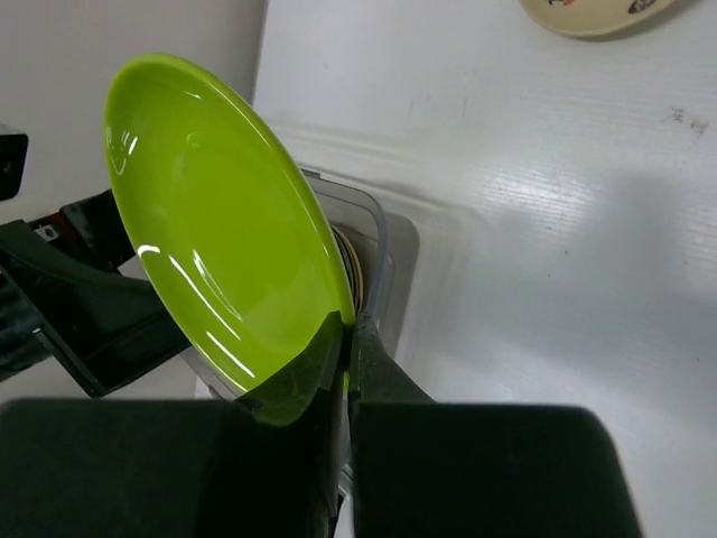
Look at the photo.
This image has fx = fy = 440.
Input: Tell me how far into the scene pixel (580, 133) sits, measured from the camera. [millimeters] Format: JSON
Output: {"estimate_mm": 330}
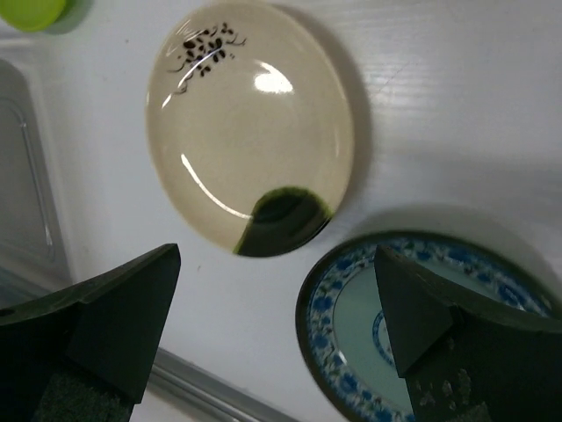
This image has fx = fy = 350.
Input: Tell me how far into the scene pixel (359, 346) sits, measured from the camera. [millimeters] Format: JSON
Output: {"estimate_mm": 222}
